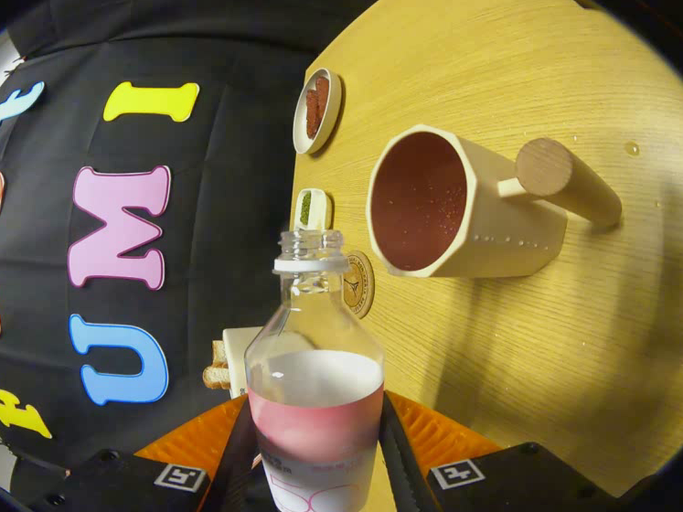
Question: Give me the depth of the spot at pixel (115,286). Measure in centimeters. Roughly is fine. Number only.
Answer: 62

Question: How far do you reckon the spot at pixel (369,95) is from the round coaster at (358,283) (centimeters)? Roughly is fine. Number only.
Answer: 34

Question: Please tell me the depth of the round coaster at (358,283) as seen from the camera. Measure in centimeters. Roughly is fine. Number only.
Answer: 39

Question: How far is the spot at pixel (115,286) to the spot at pixel (441,363) (centimeters)? Roughly is fine. Number only.
Answer: 77

Question: Which of the spot at pixel (333,158) and the spot at pixel (288,382) is the camera farther from?
Answer: spot at pixel (333,158)

Question: ok so the spot at pixel (369,95) and the spot at pixel (263,353), which one is further away from the camera in this shot
Answer: spot at pixel (369,95)

Question: Please identify which of the spot at pixel (441,363) and the spot at pixel (193,330) is nearest the camera.
Answer: spot at pixel (441,363)

